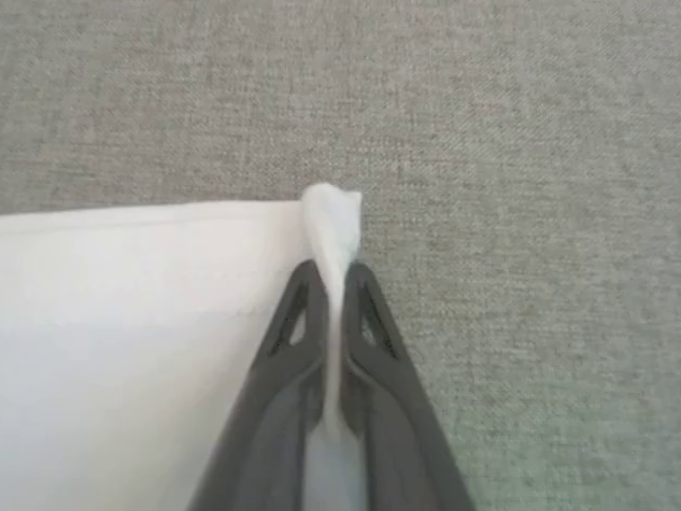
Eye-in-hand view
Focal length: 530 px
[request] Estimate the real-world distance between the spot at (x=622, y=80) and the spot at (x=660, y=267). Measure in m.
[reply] 0.042 meters
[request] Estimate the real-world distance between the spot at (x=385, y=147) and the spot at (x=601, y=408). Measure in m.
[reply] 0.059 meters
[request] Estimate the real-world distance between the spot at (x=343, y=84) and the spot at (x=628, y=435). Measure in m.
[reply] 0.082 meters
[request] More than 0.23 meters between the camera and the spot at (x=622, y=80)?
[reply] nope
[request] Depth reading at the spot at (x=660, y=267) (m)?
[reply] 0.101 meters
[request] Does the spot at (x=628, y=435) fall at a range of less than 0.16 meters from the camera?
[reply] yep
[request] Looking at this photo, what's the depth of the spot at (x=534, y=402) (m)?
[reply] 0.091 meters
